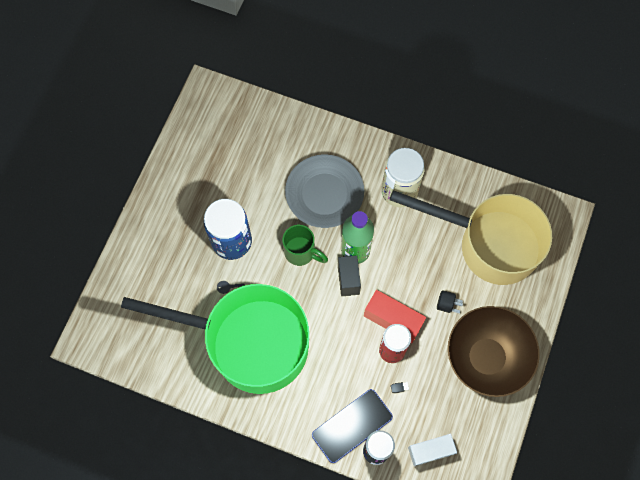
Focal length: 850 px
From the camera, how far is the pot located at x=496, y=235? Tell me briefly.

1.80m from the camera.

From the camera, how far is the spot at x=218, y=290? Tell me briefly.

1.77m from the camera.

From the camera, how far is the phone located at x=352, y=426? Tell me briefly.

1.67m from the camera.

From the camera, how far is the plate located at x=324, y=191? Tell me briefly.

1.83m from the camera.

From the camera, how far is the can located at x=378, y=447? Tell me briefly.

1.54m from the camera.

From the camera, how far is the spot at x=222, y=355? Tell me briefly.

1.72m from the camera.

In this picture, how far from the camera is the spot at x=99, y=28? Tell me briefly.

Depth: 2.86m.

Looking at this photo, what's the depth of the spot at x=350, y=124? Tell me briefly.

Approximately 1.89m.

